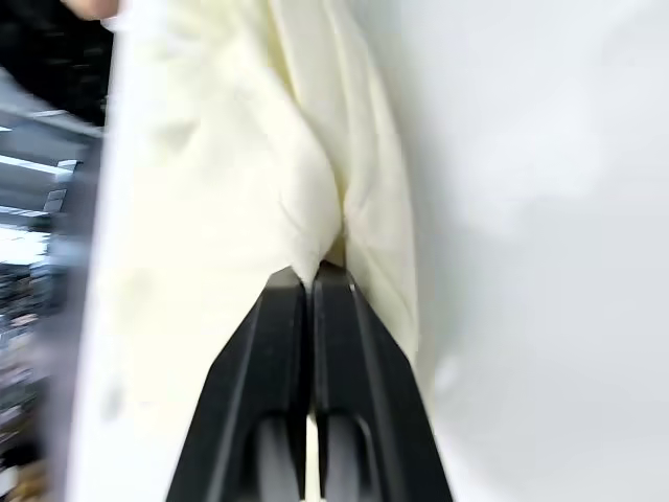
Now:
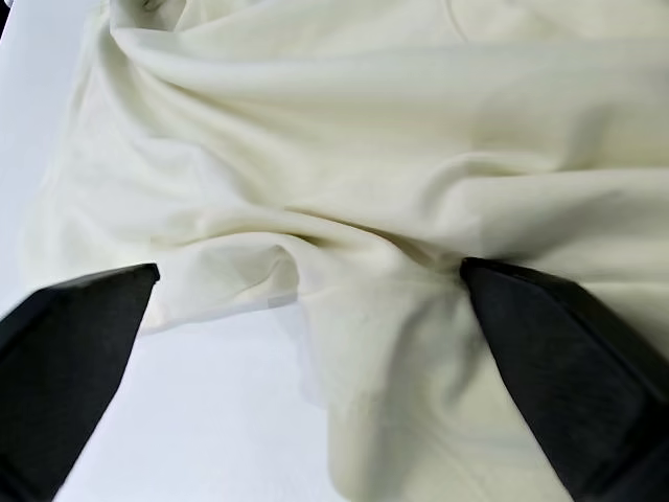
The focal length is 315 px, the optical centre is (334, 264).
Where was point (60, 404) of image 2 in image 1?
on the gripper
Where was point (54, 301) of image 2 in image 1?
on the gripper
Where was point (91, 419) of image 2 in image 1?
on the gripper
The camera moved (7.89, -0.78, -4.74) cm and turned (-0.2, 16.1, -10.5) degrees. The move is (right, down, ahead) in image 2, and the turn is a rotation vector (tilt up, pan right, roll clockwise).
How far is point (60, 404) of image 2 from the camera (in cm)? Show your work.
Same point in image 1: it moves with the camera, so can't triangulate
Depth by eye ≈ 6.2 cm
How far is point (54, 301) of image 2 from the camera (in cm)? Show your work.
Same point in image 1: it moves with the camera, so can't triangulate
Depth by eye ≈ 6.1 cm
